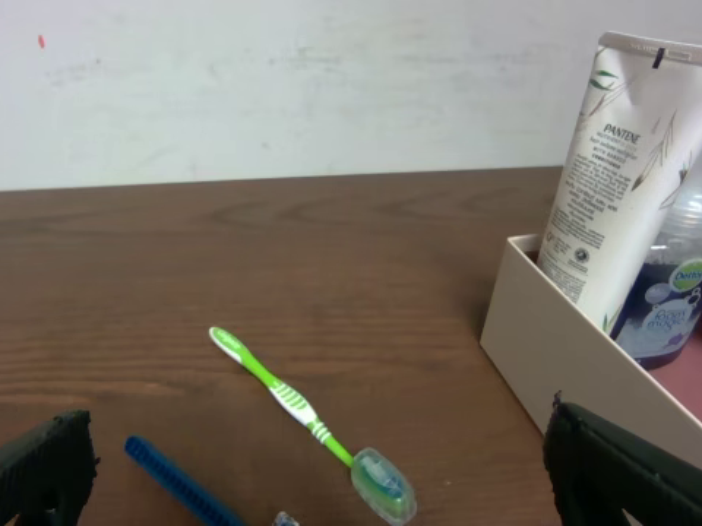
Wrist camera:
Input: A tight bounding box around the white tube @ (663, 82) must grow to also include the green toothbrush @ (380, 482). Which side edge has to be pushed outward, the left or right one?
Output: left
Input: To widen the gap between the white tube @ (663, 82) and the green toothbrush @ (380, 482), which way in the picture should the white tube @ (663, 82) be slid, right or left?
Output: right
